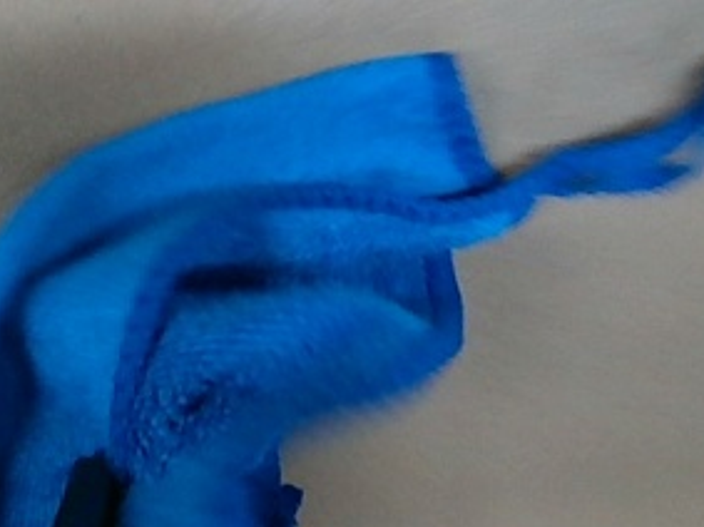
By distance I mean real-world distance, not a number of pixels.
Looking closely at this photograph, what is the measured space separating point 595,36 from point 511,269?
0.151 feet

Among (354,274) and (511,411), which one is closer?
(354,274)

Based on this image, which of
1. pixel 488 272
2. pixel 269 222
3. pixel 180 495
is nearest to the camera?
pixel 180 495

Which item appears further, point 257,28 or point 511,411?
point 511,411

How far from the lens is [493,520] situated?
0.673 feet

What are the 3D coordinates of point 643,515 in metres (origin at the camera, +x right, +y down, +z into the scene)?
(0.057, 0.050, 0.208)

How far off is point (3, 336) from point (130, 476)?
0.110 ft

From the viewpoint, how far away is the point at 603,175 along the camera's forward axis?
18.5cm

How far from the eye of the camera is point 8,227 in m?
0.159

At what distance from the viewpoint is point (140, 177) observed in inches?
6.34

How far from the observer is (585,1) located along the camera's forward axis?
6.95 inches

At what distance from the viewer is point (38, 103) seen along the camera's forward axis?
17.0 centimetres

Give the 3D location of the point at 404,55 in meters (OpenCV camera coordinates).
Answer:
(0.009, -0.037, 0.173)

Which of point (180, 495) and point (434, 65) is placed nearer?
point (180, 495)

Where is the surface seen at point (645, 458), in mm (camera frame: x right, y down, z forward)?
(57, 38, 205)

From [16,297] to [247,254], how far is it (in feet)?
0.128

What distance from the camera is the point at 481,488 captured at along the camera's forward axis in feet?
0.665

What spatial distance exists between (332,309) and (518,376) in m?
0.056

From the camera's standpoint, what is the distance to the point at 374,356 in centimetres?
15.8

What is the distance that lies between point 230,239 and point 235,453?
3.5cm

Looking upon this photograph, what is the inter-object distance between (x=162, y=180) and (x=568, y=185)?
7.6 centimetres

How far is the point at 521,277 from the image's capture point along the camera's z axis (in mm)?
191

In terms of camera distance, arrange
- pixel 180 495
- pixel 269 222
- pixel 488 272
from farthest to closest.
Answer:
pixel 488 272, pixel 269 222, pixel 180 495
